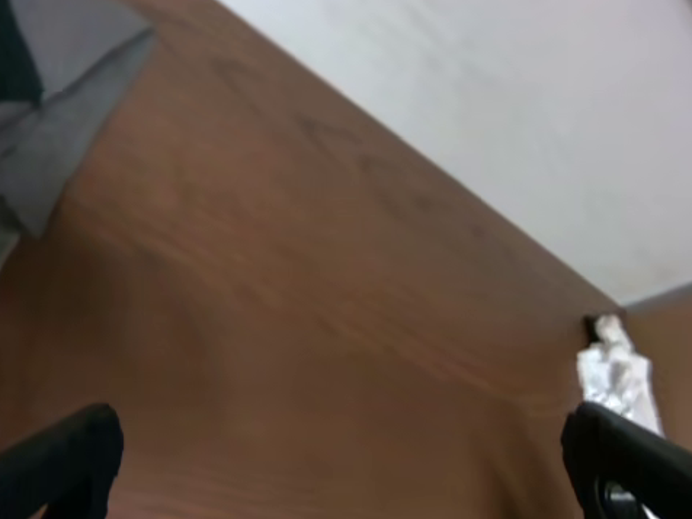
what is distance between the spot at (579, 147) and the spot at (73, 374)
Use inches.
~27.8 in.

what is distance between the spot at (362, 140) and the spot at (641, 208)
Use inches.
~20.9 in.

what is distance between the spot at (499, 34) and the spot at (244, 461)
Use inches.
~21.3 in.

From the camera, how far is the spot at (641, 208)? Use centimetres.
~81.4 cm.

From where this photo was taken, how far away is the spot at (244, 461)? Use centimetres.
~33.5 cm.

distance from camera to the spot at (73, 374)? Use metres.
~0.285 m.

